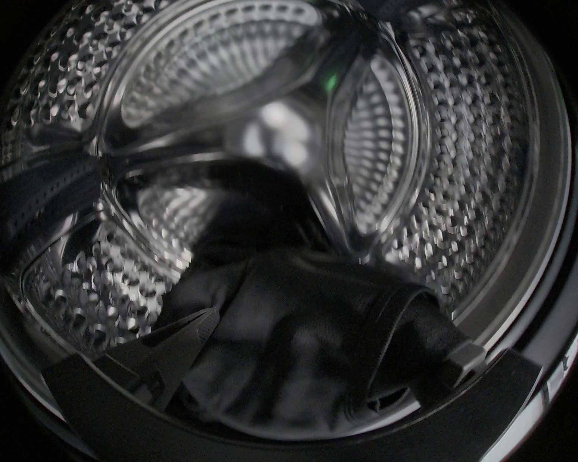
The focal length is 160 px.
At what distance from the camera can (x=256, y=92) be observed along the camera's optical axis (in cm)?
12.0

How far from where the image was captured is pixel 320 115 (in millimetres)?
146

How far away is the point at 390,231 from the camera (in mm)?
257

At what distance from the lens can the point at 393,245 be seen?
0.814ft

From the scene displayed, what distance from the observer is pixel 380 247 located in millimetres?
269

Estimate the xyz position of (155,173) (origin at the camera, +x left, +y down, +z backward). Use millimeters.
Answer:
(166, -70, -149)

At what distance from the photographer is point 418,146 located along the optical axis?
7.79 inches

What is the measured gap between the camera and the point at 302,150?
0.539ft

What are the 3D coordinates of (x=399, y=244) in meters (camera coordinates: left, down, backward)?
(-0.192, 0.025, -0.238)

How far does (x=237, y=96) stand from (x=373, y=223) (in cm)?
28.0

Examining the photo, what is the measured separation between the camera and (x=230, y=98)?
0.383 feet

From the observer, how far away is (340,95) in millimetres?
135

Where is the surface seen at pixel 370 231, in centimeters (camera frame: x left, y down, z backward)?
(-15.1, 0.3, -27.0)
